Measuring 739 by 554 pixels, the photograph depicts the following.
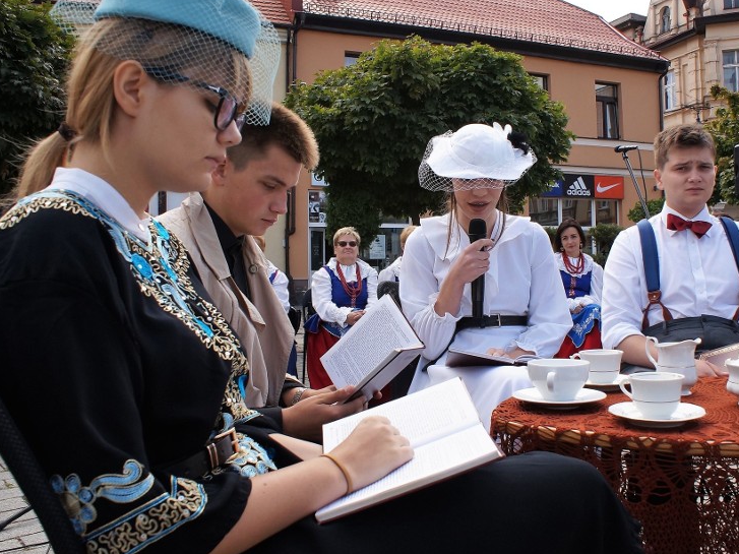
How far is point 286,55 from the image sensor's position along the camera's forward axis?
1756 centimetres

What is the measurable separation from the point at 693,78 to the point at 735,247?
109ft

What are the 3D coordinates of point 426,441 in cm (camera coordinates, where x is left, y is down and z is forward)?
(-12, 34, 138)

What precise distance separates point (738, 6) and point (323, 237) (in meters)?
27.3

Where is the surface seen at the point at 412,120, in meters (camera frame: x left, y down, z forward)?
(-0.70, -2.58, 10.88)

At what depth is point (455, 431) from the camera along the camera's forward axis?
4.49 feet

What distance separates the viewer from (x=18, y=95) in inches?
245

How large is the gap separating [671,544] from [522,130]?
10.0 metres

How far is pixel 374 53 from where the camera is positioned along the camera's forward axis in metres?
11.4

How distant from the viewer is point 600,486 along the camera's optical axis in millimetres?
1268

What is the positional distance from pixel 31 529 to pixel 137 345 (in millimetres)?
2939

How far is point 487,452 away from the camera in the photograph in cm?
117

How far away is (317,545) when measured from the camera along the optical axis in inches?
44.3

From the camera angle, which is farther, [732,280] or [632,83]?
[632,83]

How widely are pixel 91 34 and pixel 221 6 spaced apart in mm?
252

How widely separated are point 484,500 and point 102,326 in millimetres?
728

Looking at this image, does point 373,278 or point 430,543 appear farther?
point 373,278

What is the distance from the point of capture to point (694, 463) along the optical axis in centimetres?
159

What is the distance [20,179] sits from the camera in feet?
4.93

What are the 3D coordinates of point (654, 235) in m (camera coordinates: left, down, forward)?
(-1.44, -0.21, 3.33)

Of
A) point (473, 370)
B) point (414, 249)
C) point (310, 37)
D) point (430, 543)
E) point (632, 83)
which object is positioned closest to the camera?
point (430, 543)

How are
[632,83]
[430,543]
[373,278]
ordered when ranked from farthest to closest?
[632,83] > [373,278] > [430,543]

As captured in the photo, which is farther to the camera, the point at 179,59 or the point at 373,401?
the point at 373,401
